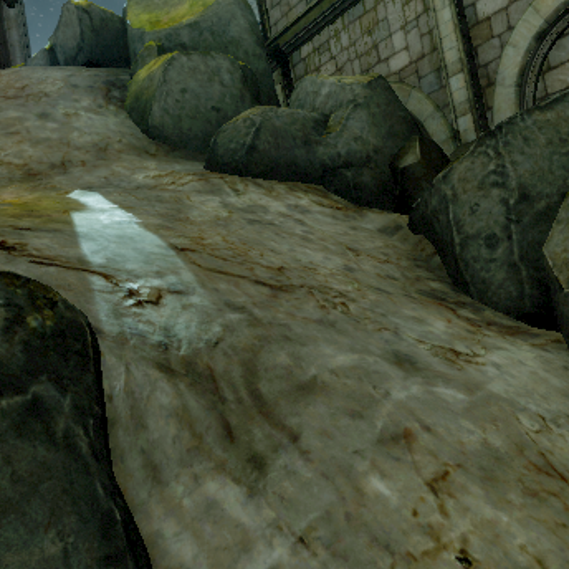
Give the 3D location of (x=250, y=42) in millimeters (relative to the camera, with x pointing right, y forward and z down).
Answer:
(-771, 13195, -6056)

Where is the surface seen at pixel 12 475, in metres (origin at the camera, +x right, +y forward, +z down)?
(-0.76, 1.63, 0.54)

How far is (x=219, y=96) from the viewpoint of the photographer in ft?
35.6

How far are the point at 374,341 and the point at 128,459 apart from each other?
1905mm

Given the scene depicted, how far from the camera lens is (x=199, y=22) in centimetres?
1285

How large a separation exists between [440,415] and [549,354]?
1673mm

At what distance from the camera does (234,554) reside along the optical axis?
2458 mm

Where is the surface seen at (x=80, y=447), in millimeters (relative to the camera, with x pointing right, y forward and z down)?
(-628, 1779, 510)

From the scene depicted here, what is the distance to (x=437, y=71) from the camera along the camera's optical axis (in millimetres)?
10186

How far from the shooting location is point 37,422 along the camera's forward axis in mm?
1732

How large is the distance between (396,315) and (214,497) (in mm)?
2371

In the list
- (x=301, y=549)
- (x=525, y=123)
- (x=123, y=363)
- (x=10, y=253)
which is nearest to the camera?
(x=301, y=549)

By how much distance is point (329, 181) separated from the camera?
8.95 m

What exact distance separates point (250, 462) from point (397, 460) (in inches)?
31.5

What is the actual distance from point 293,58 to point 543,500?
13105 millimetres

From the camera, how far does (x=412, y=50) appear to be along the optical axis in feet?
34.8

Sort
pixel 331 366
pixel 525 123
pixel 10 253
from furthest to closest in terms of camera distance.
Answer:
pixel 525 123 > pixel 10 253 > pixel 331 366

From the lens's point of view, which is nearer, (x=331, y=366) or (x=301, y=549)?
(x=301, y=549)

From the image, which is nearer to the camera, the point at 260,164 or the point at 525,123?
the point at 525,123

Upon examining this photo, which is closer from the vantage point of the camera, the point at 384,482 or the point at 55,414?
the point at 55,414

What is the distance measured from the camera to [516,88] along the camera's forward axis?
8764 millimetres

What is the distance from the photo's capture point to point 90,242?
15.1ft

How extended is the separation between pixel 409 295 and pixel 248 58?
9.92 meters
